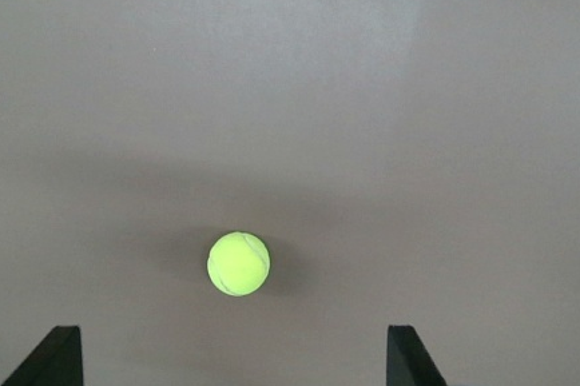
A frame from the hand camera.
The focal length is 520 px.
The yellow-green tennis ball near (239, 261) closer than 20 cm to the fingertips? no
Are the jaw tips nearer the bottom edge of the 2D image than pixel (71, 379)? no
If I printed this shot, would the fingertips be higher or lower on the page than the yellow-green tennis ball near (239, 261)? lower
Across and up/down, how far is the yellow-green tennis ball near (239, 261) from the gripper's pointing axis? 1.9 cm to the left and 9.0 cm down
